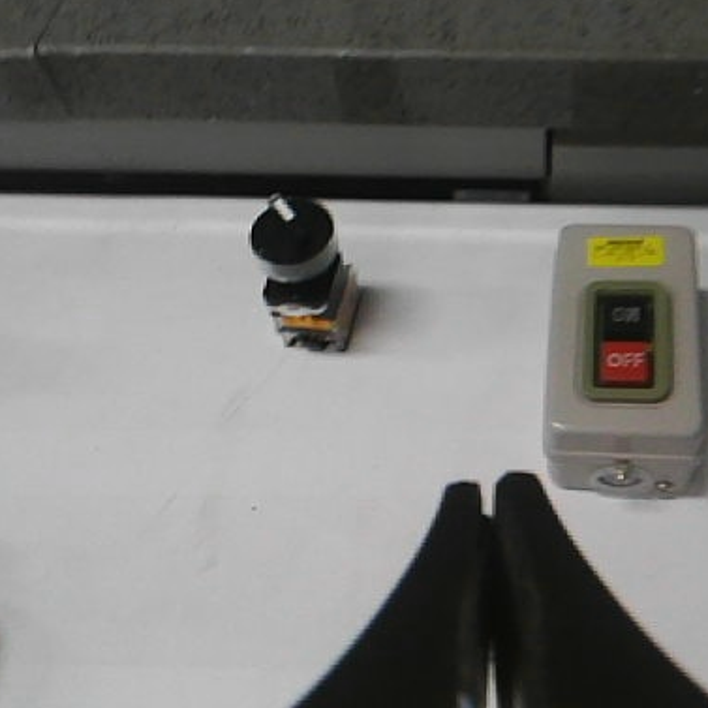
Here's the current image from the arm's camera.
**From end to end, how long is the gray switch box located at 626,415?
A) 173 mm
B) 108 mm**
B

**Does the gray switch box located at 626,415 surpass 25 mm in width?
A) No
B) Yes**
B

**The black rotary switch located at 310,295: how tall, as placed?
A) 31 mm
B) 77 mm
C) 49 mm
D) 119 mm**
B

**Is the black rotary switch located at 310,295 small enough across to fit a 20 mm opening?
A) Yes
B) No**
B

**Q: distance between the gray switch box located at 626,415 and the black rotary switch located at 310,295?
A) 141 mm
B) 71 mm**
A

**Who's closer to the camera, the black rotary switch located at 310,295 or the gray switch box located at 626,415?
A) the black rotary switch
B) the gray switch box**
B

